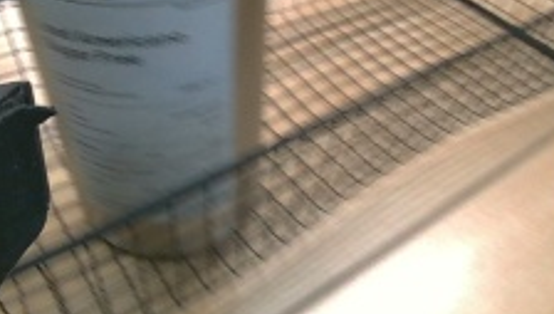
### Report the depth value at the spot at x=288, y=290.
Depth: 23.5 centimeters.

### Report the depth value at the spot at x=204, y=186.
Depth: 18.3 centimeters.

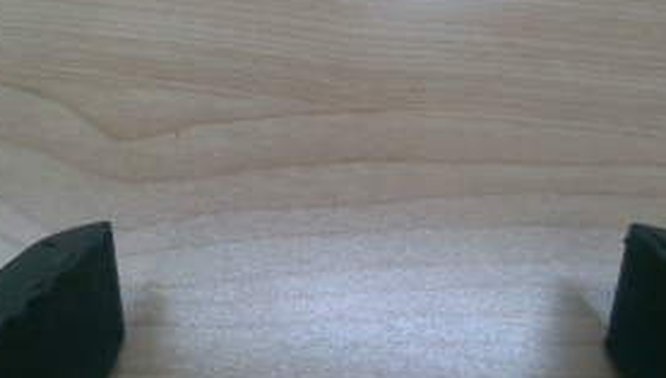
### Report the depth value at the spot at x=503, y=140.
Depth: 12.2 centimeters.

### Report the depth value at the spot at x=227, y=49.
Depth: 13.2 centimeters.

